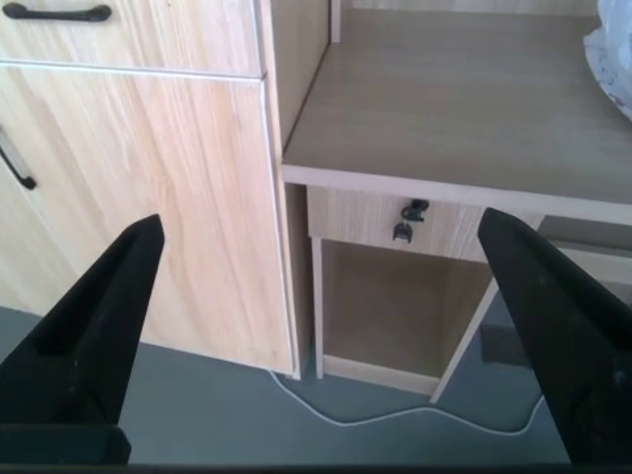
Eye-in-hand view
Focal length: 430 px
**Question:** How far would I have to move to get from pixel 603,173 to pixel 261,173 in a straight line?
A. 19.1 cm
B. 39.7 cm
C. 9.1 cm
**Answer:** B. 39.7 cm

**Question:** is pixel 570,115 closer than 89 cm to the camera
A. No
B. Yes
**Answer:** B. Yes

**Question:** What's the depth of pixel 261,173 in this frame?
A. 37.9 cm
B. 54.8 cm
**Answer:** B. 54.8 cm

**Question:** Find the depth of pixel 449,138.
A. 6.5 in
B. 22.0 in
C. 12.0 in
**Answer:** B. 22.0 in

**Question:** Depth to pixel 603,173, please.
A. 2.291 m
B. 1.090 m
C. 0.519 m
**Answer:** C. 0.519 m

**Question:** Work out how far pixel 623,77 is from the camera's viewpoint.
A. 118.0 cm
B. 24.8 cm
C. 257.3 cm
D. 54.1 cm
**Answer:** D. 54.1 cm

